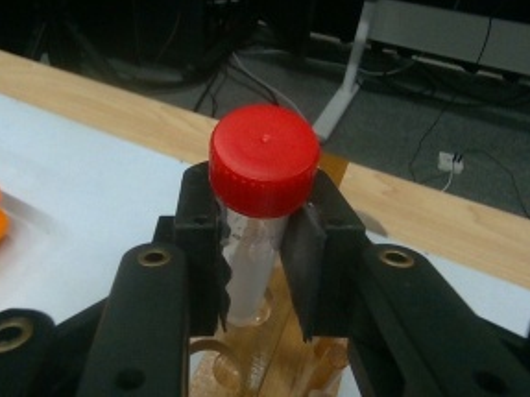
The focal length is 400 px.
<question>How far should the jaws open to grab the red cap?</question>
<answer>2.0 centimetres</answer>
